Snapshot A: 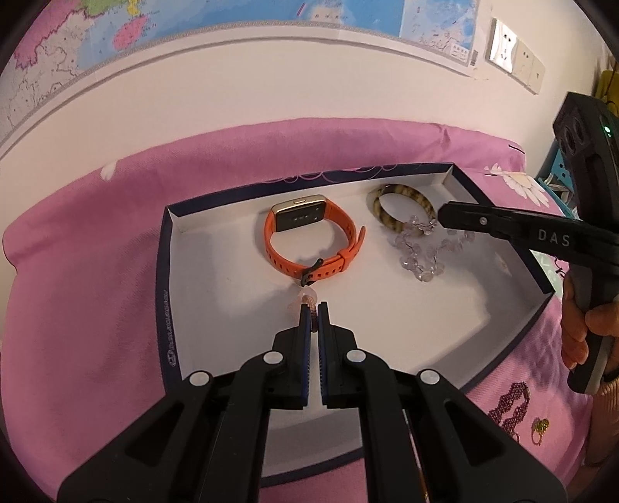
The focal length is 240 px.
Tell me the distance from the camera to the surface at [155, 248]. 17.0 cm
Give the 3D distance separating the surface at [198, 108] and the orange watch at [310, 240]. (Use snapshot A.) 17.3 cm
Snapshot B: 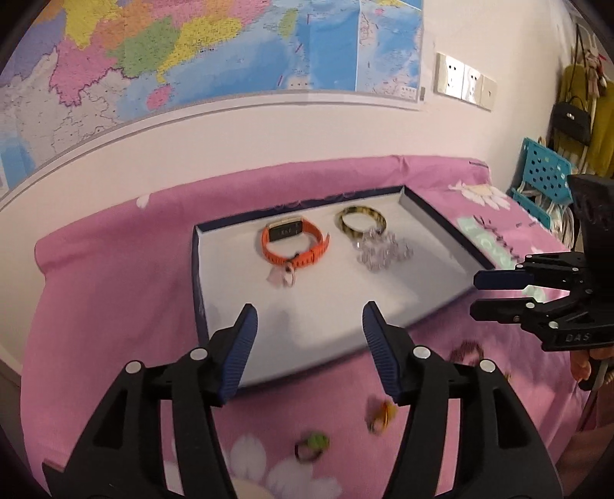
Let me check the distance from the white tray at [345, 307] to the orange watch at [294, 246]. 9.3 cm
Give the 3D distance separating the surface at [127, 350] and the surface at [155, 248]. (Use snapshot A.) 8.9 cm
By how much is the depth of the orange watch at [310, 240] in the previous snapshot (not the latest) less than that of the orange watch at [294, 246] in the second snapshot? 8.3 cm
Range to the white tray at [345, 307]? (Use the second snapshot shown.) 20.7 cm
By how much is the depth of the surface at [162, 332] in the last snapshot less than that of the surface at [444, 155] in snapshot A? 12.6 cm
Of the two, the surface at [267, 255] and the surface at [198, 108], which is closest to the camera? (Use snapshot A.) the surface at [267, 255]
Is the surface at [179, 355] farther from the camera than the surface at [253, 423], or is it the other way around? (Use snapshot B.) the surface at [179, 355]
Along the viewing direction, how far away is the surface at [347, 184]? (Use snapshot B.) 37.2 cm
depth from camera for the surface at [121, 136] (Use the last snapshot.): 21.3 cm
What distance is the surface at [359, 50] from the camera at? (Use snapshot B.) 25.2 cm
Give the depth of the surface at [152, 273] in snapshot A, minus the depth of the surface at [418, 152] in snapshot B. -25.7 cm
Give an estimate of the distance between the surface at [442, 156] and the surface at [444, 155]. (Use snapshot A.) 0.4 cm
